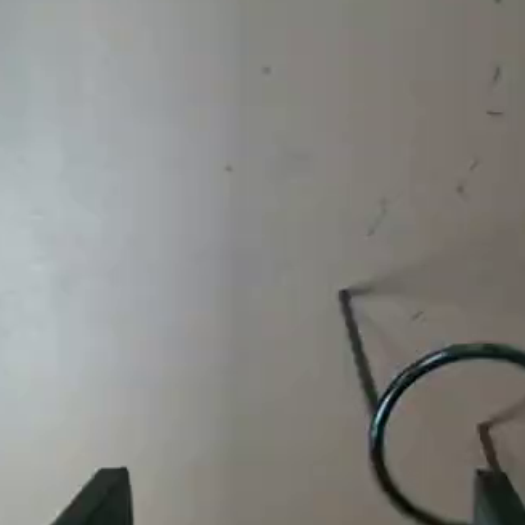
[request] If the tripod at [479, 435] is the target, which direction of camera turn would worsen the aim, right or left?
[reply] left
[request] If a tool sits on the left side of the tripod at [479, 435] in the camera's view and pushes it sideways, will the tripod at [479, 435] move away from the gripper?
[reply] yes
